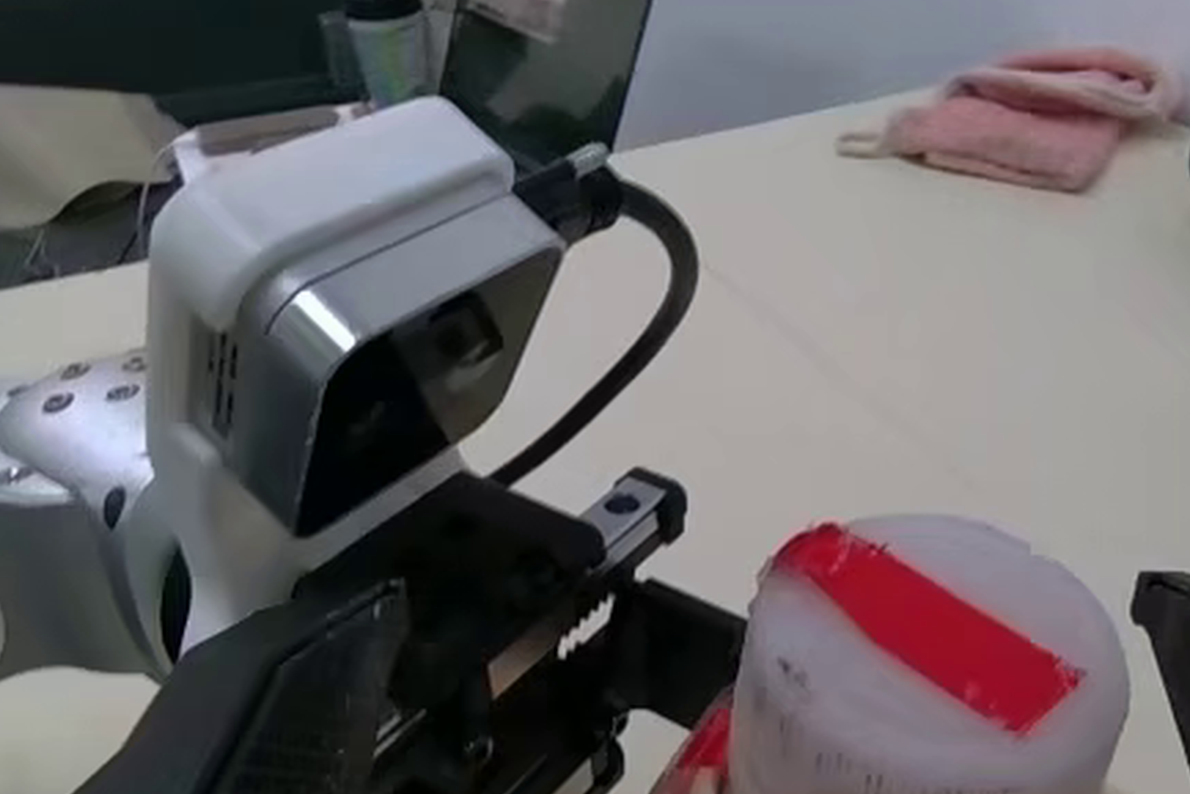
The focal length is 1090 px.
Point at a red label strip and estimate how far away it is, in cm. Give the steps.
Pixel: (957, 647)
Edge pixels: (788, 543), (1055, 708)
Span in pixels = sqrt((1055 - 788)**2 + (708 - 543)**2) = 314 px
True span ~ 3.1 cm
Distance from the camera = focal length * true span / span in pixels = 1090 * 3.1 / 314 = 10.8 cm
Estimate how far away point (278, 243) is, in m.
0.116
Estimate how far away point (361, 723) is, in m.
0.089
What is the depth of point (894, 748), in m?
0.099
